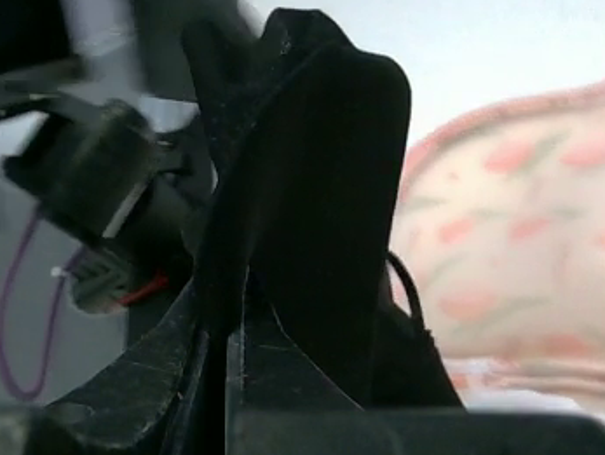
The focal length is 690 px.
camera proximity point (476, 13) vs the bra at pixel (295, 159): the bra at pixel (295, 159)
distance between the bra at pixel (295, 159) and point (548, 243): 29.0 cm
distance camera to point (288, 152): 12.4 cm
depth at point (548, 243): 38.3 cm
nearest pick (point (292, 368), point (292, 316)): point (292, 368)
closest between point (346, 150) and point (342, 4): point (346, 150)
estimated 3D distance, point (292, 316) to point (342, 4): 47.3 cm
